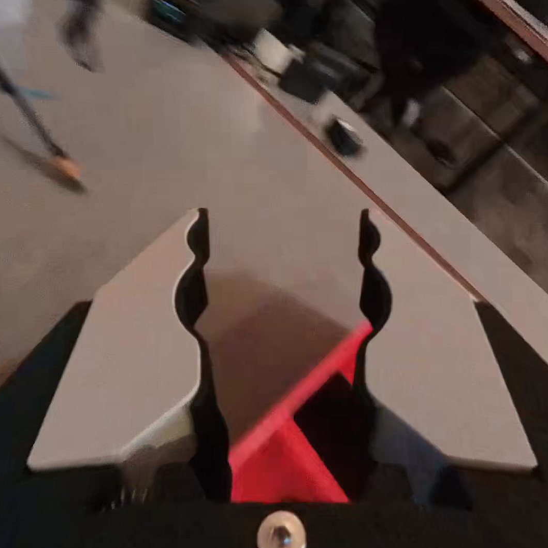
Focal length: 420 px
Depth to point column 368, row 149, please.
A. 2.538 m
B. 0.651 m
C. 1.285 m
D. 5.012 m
B

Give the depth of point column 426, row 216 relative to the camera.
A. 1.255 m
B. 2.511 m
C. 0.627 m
C

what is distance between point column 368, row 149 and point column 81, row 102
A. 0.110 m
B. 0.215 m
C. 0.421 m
C

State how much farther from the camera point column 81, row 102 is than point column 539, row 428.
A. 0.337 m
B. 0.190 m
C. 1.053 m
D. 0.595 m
A

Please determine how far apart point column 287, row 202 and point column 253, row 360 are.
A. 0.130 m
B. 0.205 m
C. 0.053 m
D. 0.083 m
B

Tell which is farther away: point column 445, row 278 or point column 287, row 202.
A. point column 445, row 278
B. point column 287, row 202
B

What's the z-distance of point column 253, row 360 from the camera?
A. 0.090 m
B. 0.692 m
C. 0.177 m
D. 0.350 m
D

